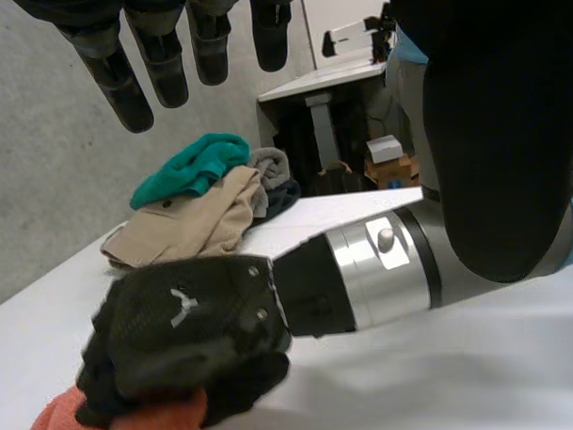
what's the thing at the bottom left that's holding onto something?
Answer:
it's a black robotic hand at the end of a silver and black arm.
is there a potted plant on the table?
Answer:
no, there's no potted plant on the table.
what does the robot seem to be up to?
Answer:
it looks like it's handling clothes on a white table, maybe folding or sorting them.
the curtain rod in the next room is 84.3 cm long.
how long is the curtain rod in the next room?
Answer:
84.3 cm
What distance is the point @ column 325, row 129 from the camera at?
Answer:
Roughly 174.1 cm
